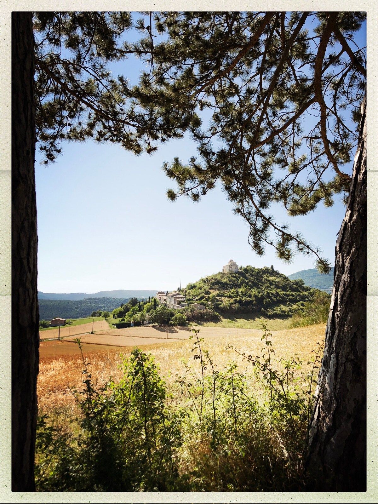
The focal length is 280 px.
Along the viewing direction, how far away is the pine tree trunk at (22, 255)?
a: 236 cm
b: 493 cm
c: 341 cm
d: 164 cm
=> a
